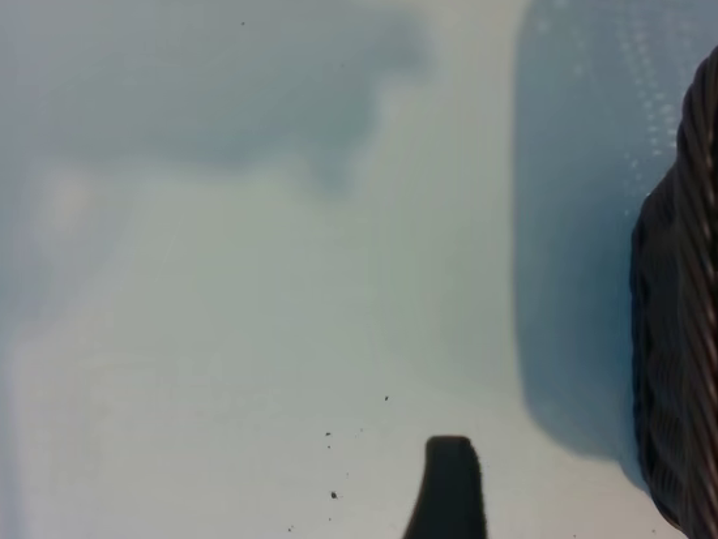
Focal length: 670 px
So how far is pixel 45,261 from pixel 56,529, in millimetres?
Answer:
81 mm.
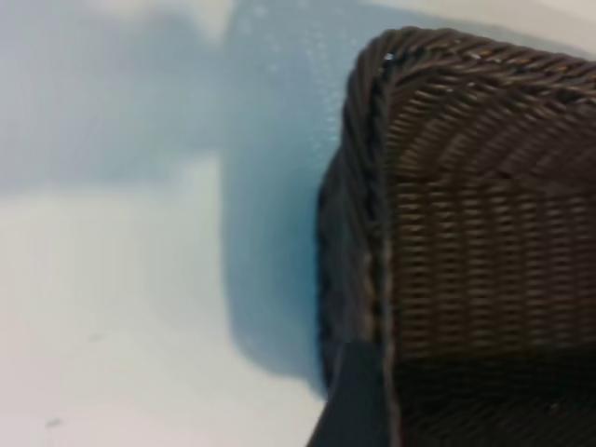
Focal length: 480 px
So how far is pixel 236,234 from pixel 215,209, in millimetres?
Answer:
13 mm.
